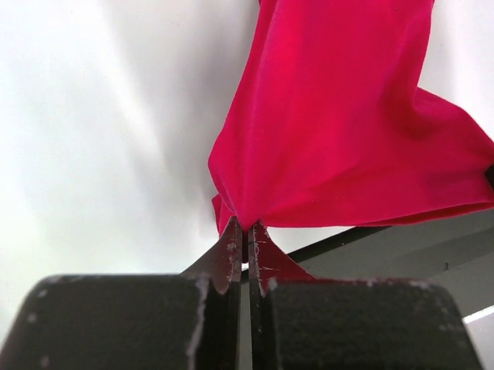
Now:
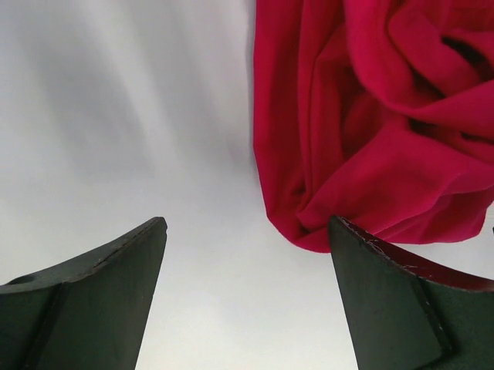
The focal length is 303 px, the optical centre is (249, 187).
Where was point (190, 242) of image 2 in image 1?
out of view
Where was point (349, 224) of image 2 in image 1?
on the gripper
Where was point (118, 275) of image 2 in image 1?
on the gripper
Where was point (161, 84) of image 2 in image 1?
out of view
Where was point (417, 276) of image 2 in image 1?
on the gripper
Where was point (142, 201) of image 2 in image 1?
out of view
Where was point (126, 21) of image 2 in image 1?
out of view
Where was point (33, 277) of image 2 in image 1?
on the gripper
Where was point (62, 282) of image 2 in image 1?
on the gripper
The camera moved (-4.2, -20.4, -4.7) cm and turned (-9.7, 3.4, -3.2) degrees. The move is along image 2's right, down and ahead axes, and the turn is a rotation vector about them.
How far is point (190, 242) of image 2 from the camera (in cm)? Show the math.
Same point in image 1: out of view, so can't triangulate
Depth ≈ 19.8 cm
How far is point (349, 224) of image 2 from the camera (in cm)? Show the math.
Same point in image 1: it moves with the camera, so can't triangulate
Depth ≈ 12.8 cm
